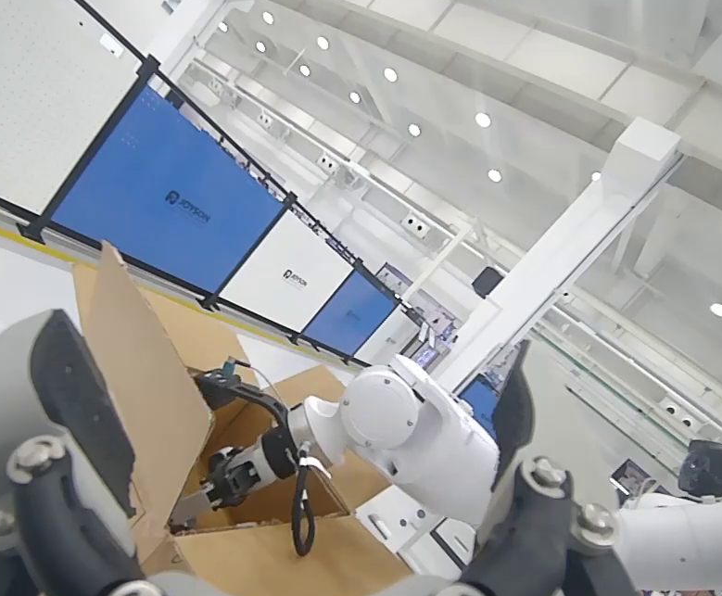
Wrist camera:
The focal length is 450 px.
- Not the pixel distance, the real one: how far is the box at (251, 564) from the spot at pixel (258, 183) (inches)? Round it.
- approximately 126 in
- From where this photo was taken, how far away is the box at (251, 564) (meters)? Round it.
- approximately 0.33 m
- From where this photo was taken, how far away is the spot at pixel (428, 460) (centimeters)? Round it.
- approximately 45 cm
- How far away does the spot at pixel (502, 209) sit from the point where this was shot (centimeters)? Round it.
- approximately 965 cm
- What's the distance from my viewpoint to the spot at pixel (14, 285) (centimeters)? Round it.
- approximately 181 cm
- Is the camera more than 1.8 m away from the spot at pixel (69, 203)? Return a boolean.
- true
